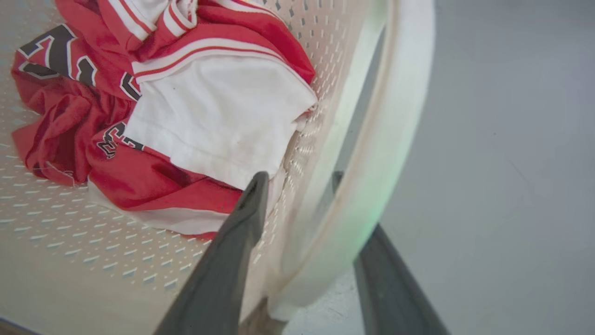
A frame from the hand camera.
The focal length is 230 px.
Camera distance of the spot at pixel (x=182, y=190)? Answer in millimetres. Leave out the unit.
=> 201
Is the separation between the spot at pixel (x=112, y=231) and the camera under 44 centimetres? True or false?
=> True
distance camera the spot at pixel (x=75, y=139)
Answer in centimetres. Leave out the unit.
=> 21.3
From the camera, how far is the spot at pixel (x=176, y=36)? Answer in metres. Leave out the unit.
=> 0.196
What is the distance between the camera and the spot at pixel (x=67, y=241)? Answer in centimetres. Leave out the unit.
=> 15.3
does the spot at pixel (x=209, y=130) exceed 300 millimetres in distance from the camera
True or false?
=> False
